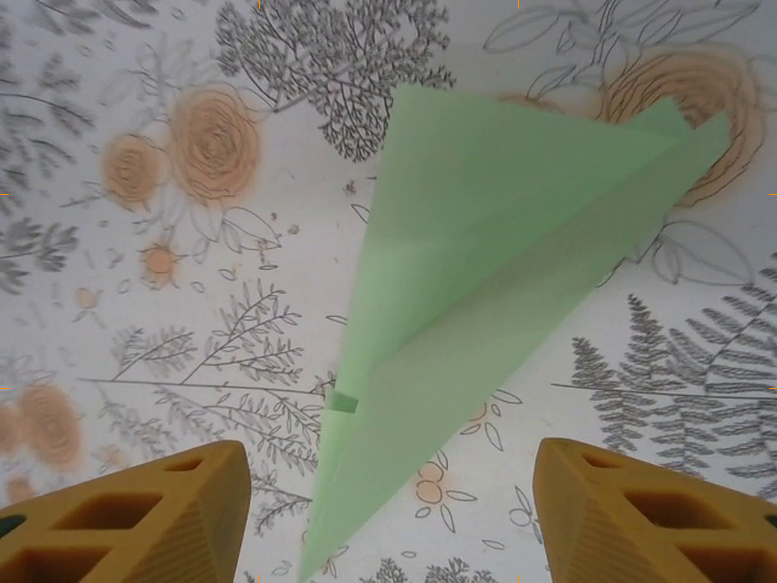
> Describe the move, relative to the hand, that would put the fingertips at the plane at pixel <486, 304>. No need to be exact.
right: 3 cm, then up: 0 cm, then forward: 6 cm
